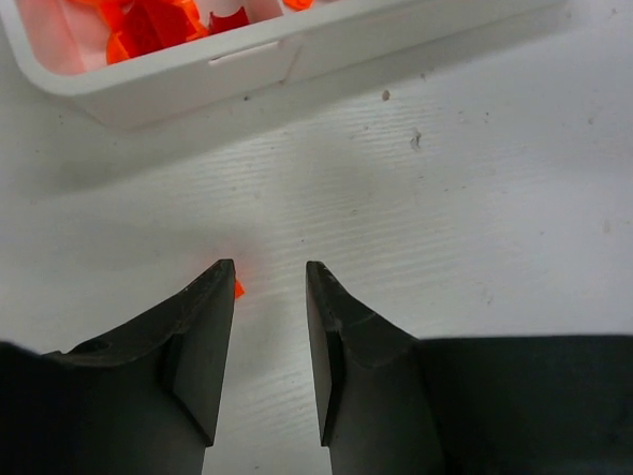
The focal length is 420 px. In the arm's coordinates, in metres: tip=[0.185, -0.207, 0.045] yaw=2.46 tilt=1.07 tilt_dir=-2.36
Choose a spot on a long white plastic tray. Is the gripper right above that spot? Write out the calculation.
Long white plastic tray: pixel (400, 3)
Where the gripper would land: (261, 274)
Offset right in the image ≈ 0.041 m
Offset up in the image ≈ 0.092 m
Image right, in the arm's axes = (cos(yaw), sin(yaw)) = (cos(2.46), sin(2.46)) = (-0.777, 0.630)
Image up, in the arm's axes = (-sin(yaw), cos(yaw)) = (-0.630, -0.777)
Move = offset right * image right + offset up * image up = 0.041 * (-0.777, 0.630) + 0.092 * (-0.630, -0.777) = (-0.090, -0.046) m
Target = tip + move = (0.185, -0.207) + (-0.090, -0.046) = (0.095, -0.253) m
Distance to move = sqrt((-0.090)^2 + (-0.046)^2) = 0.101 m
Lined up (within 0.02 m)? 0.101 >= 0.02, so no
